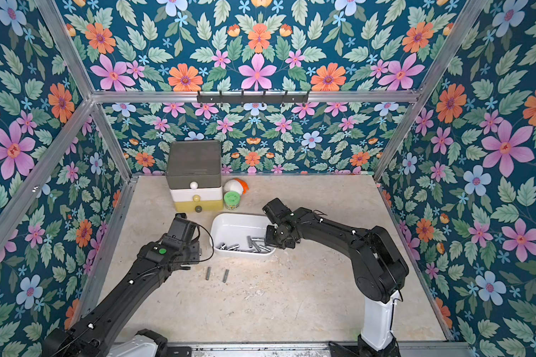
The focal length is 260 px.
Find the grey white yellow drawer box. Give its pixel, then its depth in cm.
(194, 173), 94.2 cm
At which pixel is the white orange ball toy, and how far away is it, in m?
(237, 185), 1.121 m
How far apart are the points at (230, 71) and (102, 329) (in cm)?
82.6
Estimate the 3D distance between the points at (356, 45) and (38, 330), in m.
1.28
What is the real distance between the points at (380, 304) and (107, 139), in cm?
110.2
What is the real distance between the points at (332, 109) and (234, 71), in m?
0.40
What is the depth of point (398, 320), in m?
0.84
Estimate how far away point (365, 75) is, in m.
0.91
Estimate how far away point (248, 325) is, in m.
0.82
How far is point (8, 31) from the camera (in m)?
0.64
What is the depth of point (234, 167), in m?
1.24
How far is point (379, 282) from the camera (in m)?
0.51
